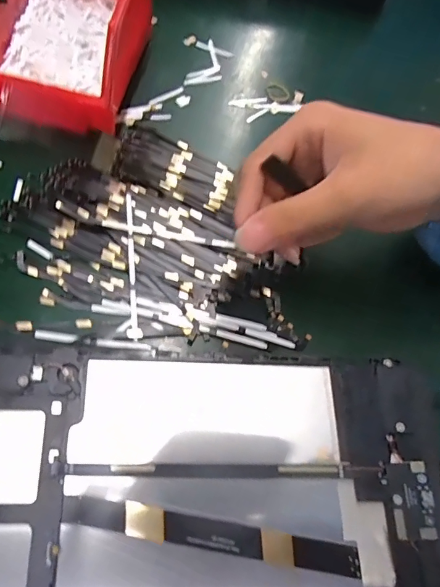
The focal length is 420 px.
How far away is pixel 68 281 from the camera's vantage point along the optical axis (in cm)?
26.0

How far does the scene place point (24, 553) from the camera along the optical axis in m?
0.168

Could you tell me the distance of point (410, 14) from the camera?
451 millimetres

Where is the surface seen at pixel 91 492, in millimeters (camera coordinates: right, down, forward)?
(-60, 94, 185)

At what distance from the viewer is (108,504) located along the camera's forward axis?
18.4 centimetres

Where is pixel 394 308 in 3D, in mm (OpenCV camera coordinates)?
(128, 14, 325)

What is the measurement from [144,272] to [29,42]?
0.200 meters

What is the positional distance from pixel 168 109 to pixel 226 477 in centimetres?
27.5

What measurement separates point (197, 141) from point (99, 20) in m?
0.118

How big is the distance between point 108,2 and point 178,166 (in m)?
0.151

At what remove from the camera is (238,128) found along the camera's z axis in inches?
13.61

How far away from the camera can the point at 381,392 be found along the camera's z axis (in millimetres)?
233

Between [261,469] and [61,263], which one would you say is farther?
[61,263]

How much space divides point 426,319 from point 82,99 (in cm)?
27.9

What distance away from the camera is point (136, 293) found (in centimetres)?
26.3

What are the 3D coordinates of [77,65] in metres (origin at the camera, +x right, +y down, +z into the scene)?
(-0.103, -0.159, 0.319)

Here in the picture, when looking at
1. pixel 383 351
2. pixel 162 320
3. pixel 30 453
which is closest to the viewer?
pixel 30 453

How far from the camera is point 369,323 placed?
325mm

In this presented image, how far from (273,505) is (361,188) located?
0.155 meters

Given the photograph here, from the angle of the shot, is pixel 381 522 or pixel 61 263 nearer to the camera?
pixel 381 522

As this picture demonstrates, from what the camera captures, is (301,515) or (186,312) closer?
(301,515)

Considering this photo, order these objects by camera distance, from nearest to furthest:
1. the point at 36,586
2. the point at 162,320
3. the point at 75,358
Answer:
the point at 36,586 → the point at 75,358 → the point at 162,320

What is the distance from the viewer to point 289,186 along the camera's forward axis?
0.231m
